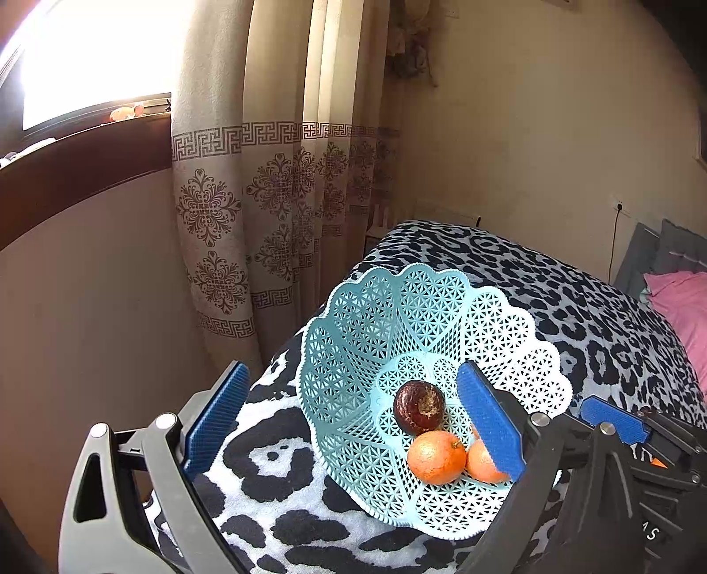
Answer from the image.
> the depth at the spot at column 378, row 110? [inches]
41.0 inches
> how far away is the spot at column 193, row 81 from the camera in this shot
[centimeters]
29.1 centimeters
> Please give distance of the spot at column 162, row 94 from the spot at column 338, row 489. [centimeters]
64.6 centimeters
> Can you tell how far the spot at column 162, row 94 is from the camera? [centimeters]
32.7 centimeters
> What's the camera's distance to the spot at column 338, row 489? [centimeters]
13.4 centimeters
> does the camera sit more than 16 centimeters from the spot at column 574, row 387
yes
